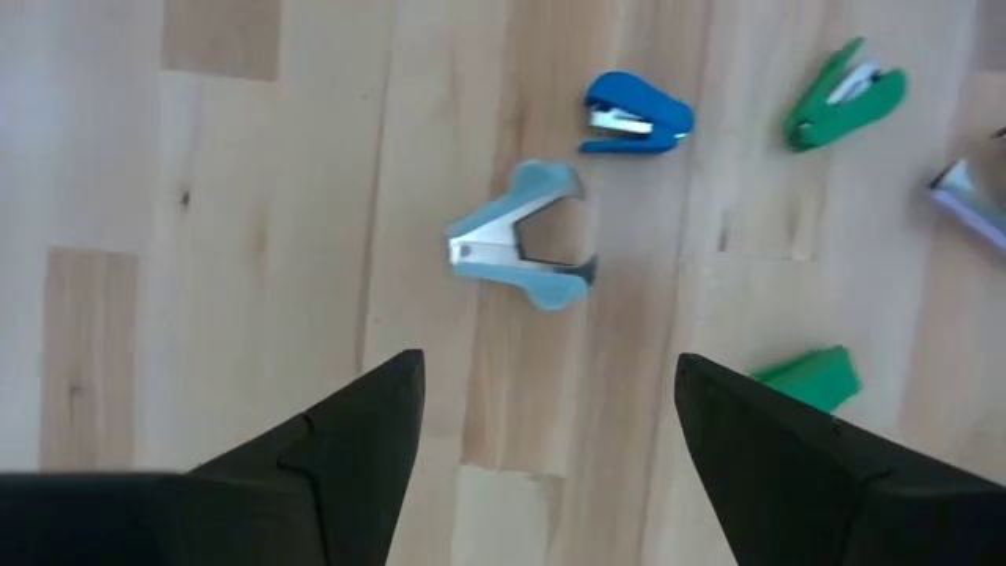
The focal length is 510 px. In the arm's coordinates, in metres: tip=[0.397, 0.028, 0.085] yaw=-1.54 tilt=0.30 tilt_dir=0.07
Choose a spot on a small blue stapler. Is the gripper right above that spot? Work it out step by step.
Small blue stapler: pixel (635, 113)
Spot straight below the gripper: (534, 319)
Error right in the picture ≈ 0.035 m
Error up in the picture ≈ 0.076 m
Picture right, in the arm's axes = (cos(yaw), sin(yaw)) = (cos(-1.54), sin(-1.54)) = (0.031, -1.000)
Picture up, in the arm's axes = (-sin(yaw), cos(yaw)) = (1.000, 0.031)
Move = error right × picture right + error up × picture up = 0.035 × (0.031, -1.000) + 0.076 × (1.000, 0.031) = (0.077, -0.033) m
Goal = tip + move = (0.397, 0.028) + (0.077, -0.033) = (0.474, -0.005) m
Length of the move = √(0.077² + (-0.033)²) = 0.084 m
Lined up (within 0.02 m)? 0.084 ≥ 0.02, so no
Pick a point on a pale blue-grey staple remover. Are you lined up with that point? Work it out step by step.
Pale blue-grey staple remover: pixel (494, 239)
Spot straight below the gripper: (534, 319)
Error right in the picture ≈ -0.015 m
Error up in the picture ≈ 0.031 m
Picture right, in the arm's axes = (cos(yaw), sin(yaw)) = (cos(-1.54), sin(-1.54)) = (0.031, -1.000)
Picture up, in the arm's axes = (-sin(yaw), cos(yaw)) = (1.000, 0.031)
Move = error right × picture right + error up × picture up = -0.015 × (0.031, -1.000) + 0.031 × (1.000, 0.031) = (0.031, 0.016) m
Goal = tip + move = (0.397, 0.028) + (0.031, 0.016) = (0.428, 0.044) m
Length of the move = √(0.031² + 0.016²) = 0.035 m
Lined up (within 0.02 m)? 0.035 ≥ 0.02, so no
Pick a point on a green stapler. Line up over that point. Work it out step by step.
Green stapler: pixel (848, 91)
Spot straight below the gripper: (534, 319)
Error right in the picture ≈ 0.112 m
Error up in the picture ≈ 0.085 m
Picture right, in the arm's axes = (cos(yaw), sin(yaw)) = (cos(-1.54), sin(-1.54)) = (0.031, -1.000)
Picture up, in the arm's axes = (-sin(yaw), cos(yaw)) = (1.000, 0.031)
Move = error right × picture right + error up × picture up = 0.112 × (0.031, -1.000) + 0.085 × (1.000, 0.031) = (0.088, -0.109) m
Goal = tip + move = (0.397, 0.028) + (0.088, -0.109) = (0.485, -0.081) m
Length of the move = √(0.088² + (-0.109)²) = 0.140 m
Already lined up (within 0.02 m)? 0.140 ≥ 0.02, so no
